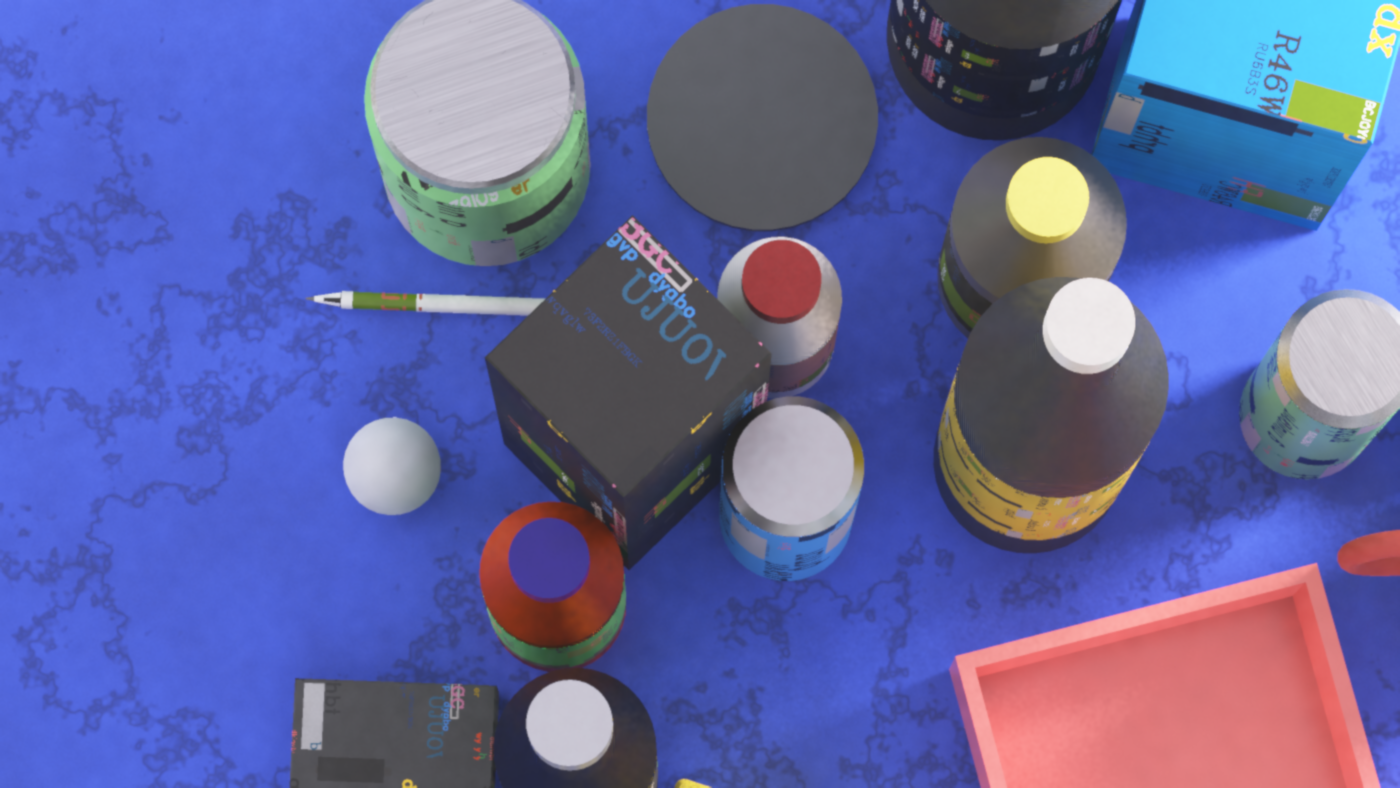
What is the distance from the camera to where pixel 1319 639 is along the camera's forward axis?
1896 mm

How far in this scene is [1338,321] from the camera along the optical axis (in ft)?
5.973

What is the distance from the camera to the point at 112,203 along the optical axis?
6.440ft

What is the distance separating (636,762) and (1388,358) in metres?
0.320

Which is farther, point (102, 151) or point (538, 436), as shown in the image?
point (102, 151)

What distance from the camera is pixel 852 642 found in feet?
6.346

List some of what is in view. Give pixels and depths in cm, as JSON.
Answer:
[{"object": "bottle", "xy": [575, 734], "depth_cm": 169.6}]

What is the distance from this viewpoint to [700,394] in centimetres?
174.9

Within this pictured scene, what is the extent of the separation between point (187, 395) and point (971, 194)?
1.094 feet

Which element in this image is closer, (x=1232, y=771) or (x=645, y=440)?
(x=645, y=440)

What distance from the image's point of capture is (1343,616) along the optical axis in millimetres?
1937

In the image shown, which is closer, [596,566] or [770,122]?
[596,566]

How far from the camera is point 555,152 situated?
183.5 cm

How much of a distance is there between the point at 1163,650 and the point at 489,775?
0.892 ft

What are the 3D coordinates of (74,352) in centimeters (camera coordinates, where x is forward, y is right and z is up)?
(195.3, -25.1, 1.7)

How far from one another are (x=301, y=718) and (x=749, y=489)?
217 millimetres

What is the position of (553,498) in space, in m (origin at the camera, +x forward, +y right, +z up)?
(1.943, -0.058, -0.042)

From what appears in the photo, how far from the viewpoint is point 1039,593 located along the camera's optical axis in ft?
6.358
